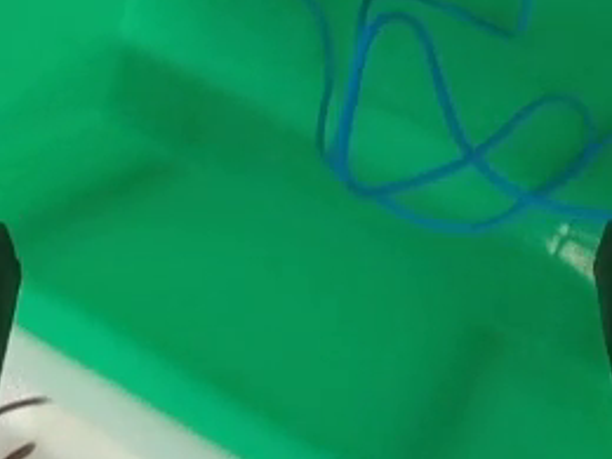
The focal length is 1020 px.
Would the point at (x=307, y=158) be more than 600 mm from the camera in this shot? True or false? false
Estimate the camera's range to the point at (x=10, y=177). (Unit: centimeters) 21.8 cm
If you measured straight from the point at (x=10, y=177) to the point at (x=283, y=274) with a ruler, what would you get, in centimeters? 6.2 cm
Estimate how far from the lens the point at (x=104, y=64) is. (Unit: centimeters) 25.3 cm
